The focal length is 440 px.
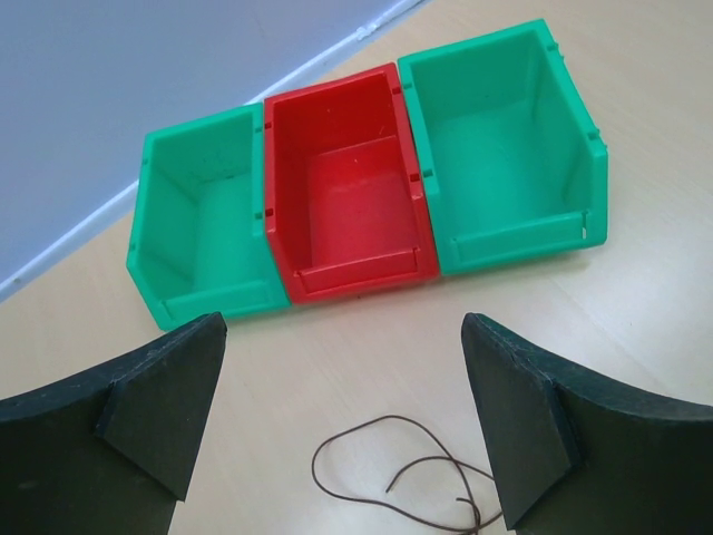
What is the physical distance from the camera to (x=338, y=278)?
0.341 meters

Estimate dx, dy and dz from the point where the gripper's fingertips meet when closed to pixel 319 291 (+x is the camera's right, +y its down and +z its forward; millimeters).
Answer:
(-26, -2, 198)

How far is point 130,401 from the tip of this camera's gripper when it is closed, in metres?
0.073

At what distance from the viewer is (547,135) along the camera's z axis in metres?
0.358

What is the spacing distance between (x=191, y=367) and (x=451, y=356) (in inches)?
9.61

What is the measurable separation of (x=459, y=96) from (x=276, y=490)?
14.32 inches

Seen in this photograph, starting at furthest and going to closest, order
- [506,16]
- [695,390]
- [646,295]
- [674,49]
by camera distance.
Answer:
[506,16] > [674,49] > [646,295] > [695,390]

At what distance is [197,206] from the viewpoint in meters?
0.447

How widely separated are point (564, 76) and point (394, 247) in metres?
0.182

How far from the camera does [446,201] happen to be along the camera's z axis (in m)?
0.385

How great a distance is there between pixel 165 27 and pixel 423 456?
44.0cm

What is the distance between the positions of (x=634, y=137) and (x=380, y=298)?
25.6 cm

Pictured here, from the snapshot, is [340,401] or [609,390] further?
[340,401]

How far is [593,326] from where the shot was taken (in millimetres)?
316

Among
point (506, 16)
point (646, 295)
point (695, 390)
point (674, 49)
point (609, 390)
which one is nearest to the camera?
point (609, 390)

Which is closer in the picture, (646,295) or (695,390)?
(695,390)

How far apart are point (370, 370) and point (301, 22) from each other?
38.6 cm

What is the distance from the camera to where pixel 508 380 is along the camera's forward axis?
107 millimetres

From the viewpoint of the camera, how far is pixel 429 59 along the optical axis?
0.355m

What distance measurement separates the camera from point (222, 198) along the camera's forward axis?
44.8cm

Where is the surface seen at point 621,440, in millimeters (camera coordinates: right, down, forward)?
(37, 24, 61)

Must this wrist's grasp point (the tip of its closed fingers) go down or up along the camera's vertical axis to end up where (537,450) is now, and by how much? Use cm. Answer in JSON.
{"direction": "down", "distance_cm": 2.1}

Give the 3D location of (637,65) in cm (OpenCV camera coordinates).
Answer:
(25.6, -19.2, 39.7)

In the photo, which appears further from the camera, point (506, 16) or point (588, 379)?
point (506, 16)

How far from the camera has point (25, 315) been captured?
0.462 meters

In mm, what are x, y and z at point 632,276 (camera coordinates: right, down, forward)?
(203, 2, 322)

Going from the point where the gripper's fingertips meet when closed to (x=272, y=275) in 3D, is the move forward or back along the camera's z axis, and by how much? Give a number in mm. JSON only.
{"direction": "forward", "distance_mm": 193}
